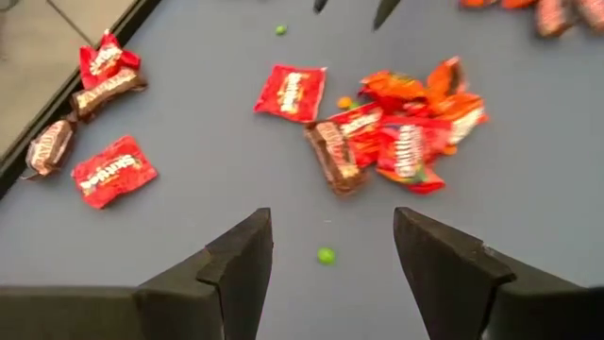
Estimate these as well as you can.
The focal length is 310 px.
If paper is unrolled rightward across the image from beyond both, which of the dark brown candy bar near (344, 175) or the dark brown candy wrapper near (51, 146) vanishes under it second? The dark brown candy bar.
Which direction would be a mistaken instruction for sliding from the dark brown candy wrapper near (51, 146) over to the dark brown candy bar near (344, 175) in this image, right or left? Left.
